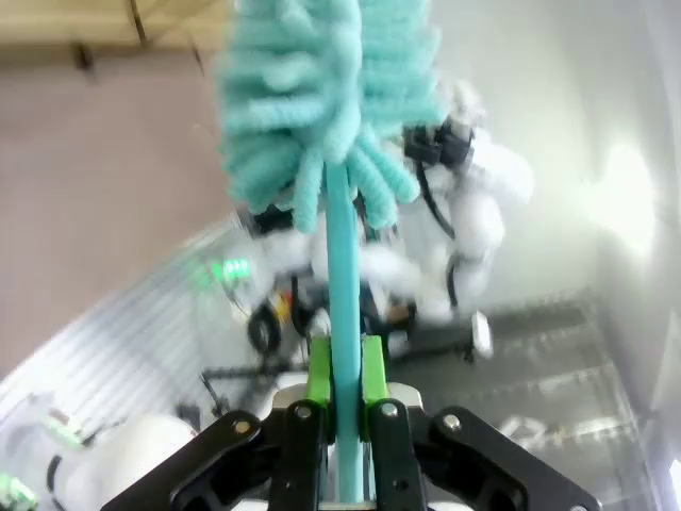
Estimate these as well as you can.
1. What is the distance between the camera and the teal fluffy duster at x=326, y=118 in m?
Around 0.11 m.
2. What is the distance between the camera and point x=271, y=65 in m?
Around 0.11 m.
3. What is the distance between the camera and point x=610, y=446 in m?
Around 2.06 m.
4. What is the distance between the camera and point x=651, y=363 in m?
Around 2.04 m.
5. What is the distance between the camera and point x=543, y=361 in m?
Around 3.05 m.
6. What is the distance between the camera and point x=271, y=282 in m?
Around 1.13 m.
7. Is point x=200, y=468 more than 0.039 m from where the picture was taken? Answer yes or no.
Yes.
